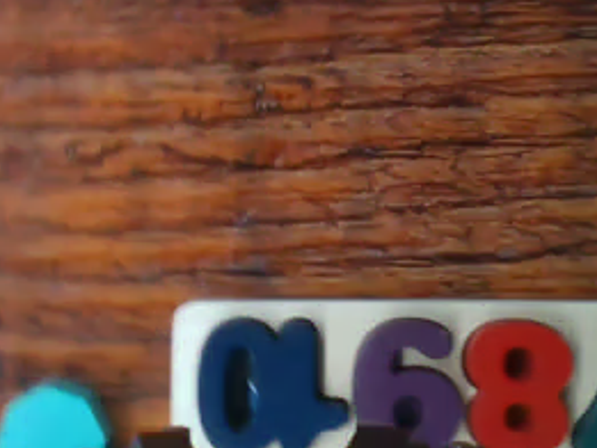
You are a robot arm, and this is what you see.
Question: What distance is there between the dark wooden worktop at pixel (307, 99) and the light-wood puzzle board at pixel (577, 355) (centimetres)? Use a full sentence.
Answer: The real-world distance between the dark wooden worktop at pixel (307, 99) and the light-wood puzzle board at pixel (577, 355) is approximately 13.1 cm.

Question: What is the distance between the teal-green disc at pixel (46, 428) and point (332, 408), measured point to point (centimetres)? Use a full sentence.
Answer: The estimated distance from point (332, 408) to the teal-green disc at pixel (46, 428) is 9.9 cm.

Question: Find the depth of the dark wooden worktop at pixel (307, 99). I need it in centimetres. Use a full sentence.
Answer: Looking through the camera, the dark wooden worktop at pixel (307, 99) is about 37.0 cm away.

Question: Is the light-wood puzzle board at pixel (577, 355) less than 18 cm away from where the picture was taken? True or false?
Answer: false

